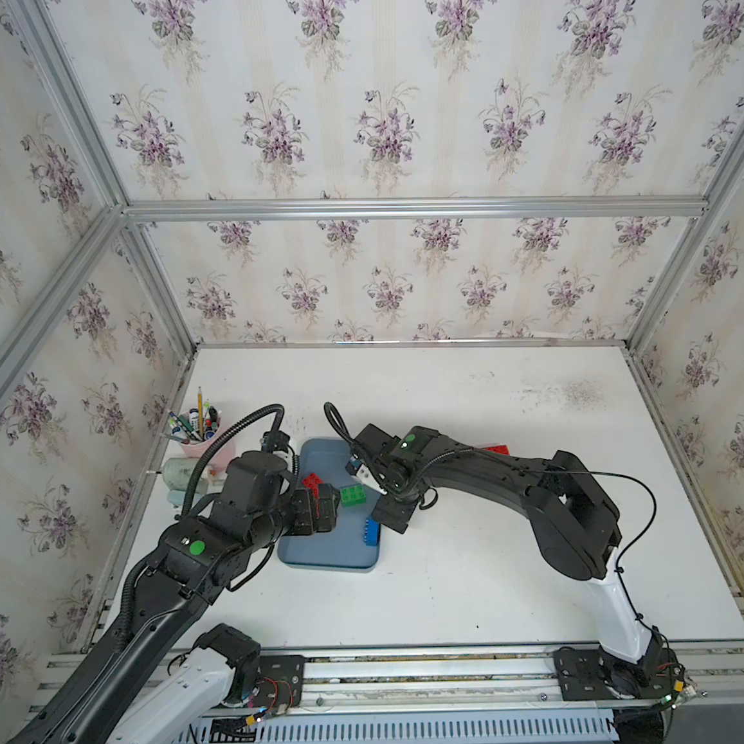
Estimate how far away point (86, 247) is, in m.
0.843
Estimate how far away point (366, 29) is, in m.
0.769
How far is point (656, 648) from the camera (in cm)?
65.7
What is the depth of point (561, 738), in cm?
71.2
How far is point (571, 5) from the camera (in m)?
0.751
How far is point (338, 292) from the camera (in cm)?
116.3
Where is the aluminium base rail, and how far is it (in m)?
(467, 698), 0.740 m
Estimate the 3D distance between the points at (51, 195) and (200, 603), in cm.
73.7
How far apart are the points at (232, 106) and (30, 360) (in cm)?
55.0
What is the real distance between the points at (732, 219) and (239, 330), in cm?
114.8
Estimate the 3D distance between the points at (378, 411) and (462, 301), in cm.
36.1
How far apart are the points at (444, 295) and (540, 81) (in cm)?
48.9
